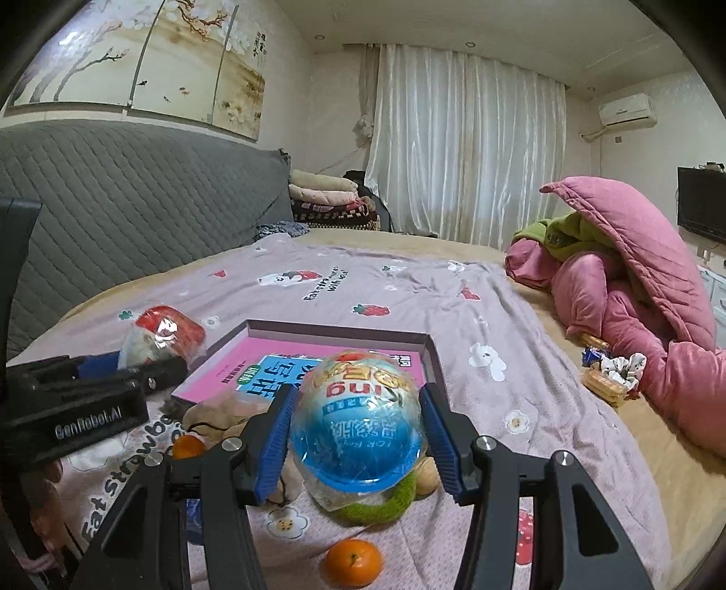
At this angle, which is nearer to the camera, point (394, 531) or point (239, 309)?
point (394, 531)

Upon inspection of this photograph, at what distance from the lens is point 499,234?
8.576 ft

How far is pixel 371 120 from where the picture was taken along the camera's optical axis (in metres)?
2.347

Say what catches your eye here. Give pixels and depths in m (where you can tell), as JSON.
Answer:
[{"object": "held blue bowl", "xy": [359, 431], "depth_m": 0.079}, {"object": "oranges", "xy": [353, 562]}]

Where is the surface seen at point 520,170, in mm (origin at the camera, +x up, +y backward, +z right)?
(1552, -2285, 1686)

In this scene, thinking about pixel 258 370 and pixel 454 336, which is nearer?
pixel 258 370

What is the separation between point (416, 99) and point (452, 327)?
110.95 inches

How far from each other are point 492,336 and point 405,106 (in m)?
2.794

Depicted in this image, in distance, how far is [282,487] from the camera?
0.562 feet

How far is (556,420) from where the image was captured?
0.264 metres

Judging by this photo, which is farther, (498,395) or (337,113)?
(337,113)

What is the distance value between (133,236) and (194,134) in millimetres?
620

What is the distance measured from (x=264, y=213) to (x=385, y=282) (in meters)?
1.106

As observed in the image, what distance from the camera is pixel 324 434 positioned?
0.266 ft

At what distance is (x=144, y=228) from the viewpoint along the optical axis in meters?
0.679

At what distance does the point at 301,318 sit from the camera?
526 mm

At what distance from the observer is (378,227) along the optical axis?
2.546 metres

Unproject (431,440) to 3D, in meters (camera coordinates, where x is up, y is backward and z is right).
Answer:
(-0.043, -0.090, 0.025)
